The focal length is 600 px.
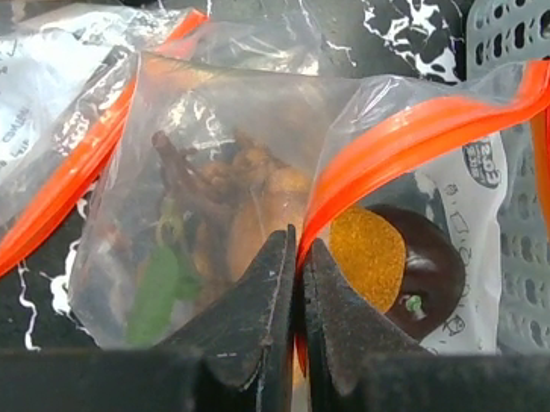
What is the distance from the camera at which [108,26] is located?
0.31 m

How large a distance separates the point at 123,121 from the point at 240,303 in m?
0.22

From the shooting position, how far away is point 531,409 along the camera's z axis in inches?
1.23

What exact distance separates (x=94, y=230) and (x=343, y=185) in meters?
0.22

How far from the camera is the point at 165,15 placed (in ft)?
1.06

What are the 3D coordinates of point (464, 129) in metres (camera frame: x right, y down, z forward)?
(0.042, -0.017, 0.130)

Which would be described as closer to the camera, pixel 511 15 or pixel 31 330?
pixel 511 15

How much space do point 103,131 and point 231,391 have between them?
273mm

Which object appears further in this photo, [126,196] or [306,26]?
[306,26]

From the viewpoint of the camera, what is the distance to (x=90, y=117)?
0.986 feet

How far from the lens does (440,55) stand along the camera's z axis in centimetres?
36.4

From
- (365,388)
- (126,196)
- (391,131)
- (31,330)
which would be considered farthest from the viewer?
(31,330)

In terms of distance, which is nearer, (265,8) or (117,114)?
(117,114)

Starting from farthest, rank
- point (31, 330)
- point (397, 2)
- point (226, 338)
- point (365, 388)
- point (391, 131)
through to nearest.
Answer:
point (397, 2) → point (31, 330) → point (391, 131) → point (226, 338) → point (365, 388)

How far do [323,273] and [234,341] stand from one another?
0.112 feet

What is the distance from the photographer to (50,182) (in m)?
0.30

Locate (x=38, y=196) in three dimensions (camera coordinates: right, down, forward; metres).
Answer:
(-0.117, -0.005, 0.301)

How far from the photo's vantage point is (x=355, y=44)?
1.157ft

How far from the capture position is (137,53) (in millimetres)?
306

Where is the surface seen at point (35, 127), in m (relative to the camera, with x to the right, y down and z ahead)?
(-0.121, -0.040, 0.305)

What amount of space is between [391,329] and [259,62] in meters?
0.27

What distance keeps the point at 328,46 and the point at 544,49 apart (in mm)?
130

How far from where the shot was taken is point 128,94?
0.985 ft
